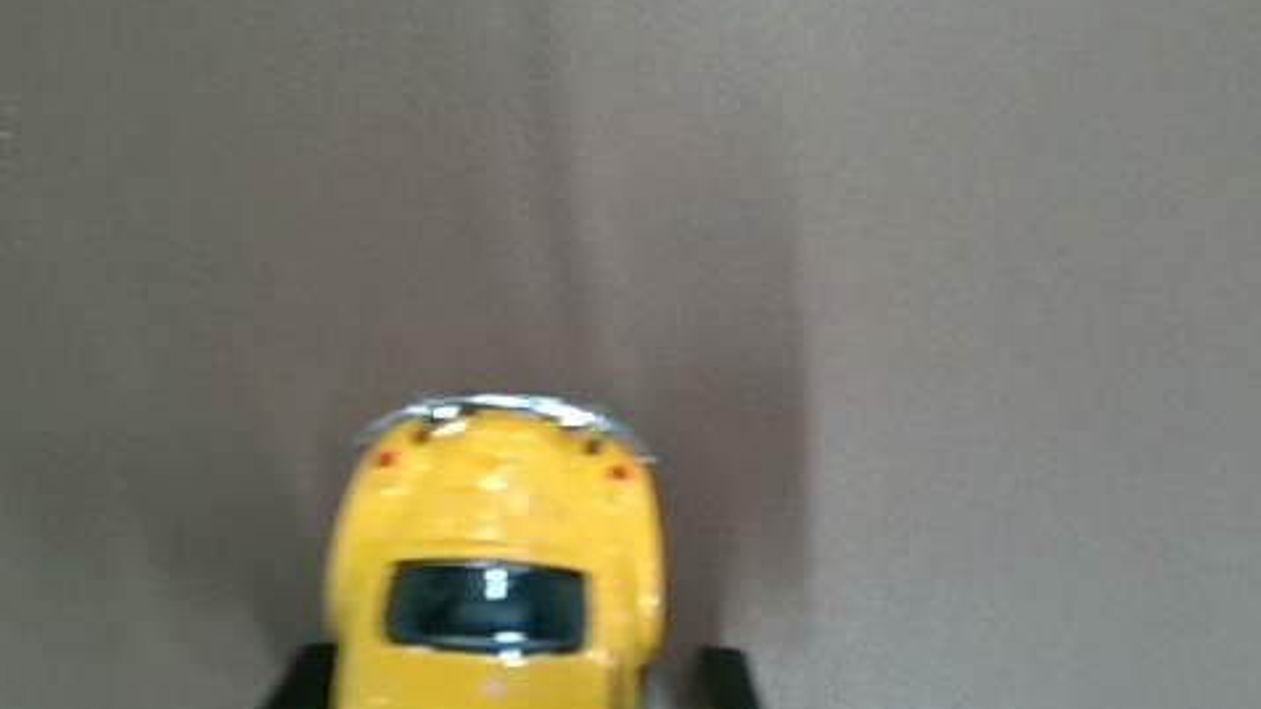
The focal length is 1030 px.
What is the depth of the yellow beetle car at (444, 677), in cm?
12.6
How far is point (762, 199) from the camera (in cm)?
15.2
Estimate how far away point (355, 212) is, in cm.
15.1
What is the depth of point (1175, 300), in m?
0.154
